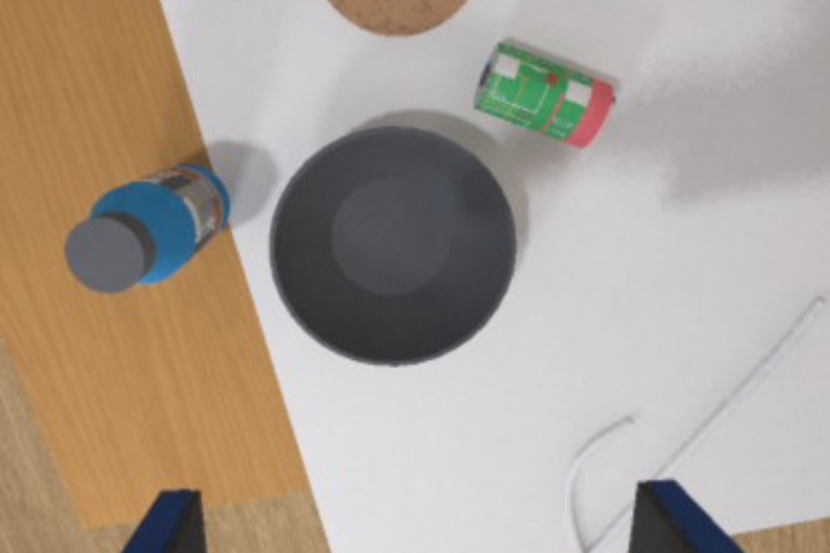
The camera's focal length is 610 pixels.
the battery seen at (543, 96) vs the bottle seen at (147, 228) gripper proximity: the bottle
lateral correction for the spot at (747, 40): 7 inches to the right
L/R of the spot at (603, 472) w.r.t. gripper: right
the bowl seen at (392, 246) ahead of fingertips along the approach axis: 9 inches
